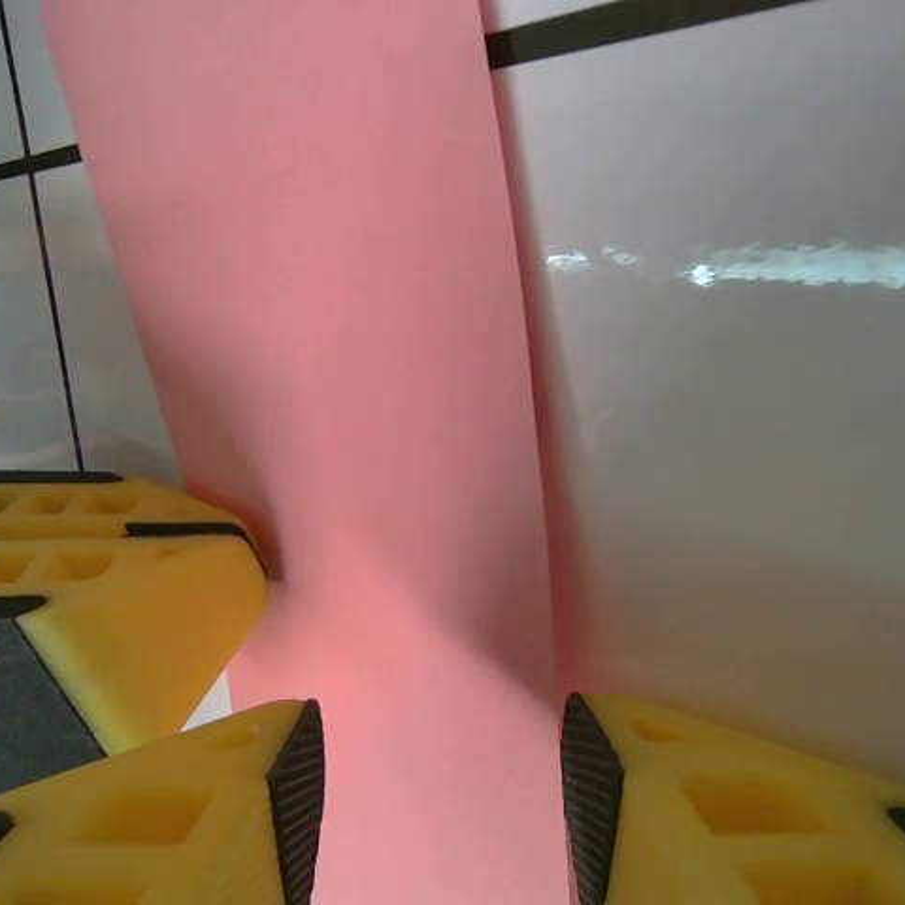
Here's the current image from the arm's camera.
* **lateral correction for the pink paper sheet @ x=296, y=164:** 0.9 inches left
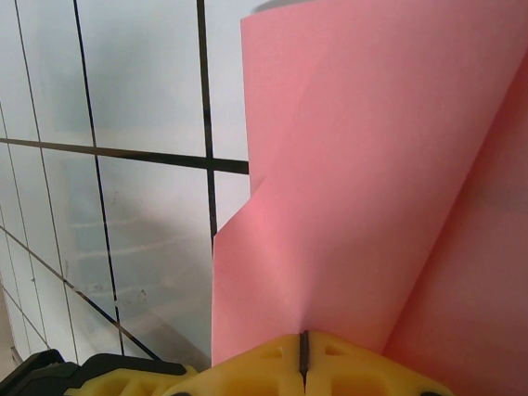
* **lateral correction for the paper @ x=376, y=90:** 0.5 inches right
